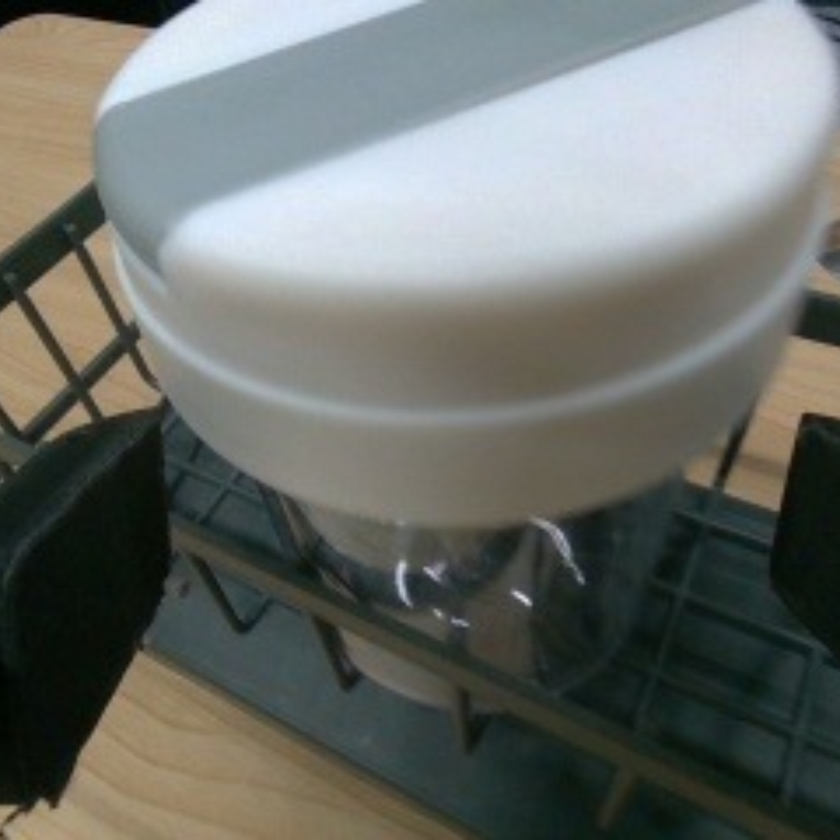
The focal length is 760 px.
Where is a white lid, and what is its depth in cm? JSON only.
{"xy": [463, 323], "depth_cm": 6.2}
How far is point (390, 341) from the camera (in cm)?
6.4
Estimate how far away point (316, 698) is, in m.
0.188
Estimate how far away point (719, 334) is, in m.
0.069
